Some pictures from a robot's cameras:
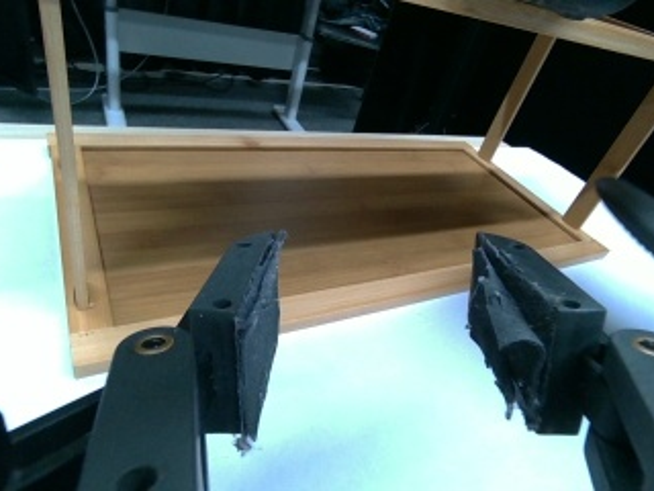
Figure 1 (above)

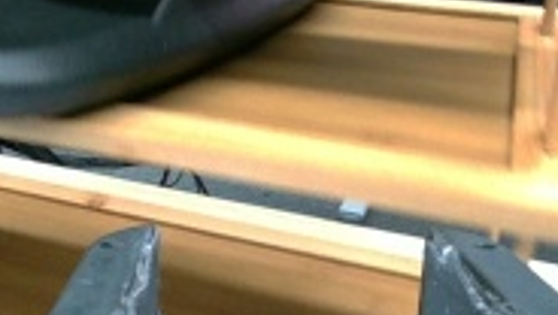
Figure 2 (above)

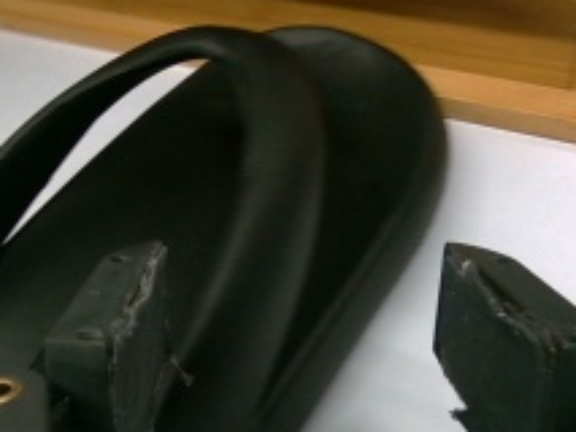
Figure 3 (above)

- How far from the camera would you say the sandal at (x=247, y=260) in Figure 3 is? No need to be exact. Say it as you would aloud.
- one hundred twenty-nine millimetres
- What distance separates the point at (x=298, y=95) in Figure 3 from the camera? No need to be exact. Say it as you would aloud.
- one hundred sixty-four millimetres
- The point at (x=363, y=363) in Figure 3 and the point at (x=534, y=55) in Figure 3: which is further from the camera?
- the point at (x=534, y=55) in Figure 3
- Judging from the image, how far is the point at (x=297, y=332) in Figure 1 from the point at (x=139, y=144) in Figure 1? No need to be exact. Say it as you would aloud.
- two hundred twenty millimetres
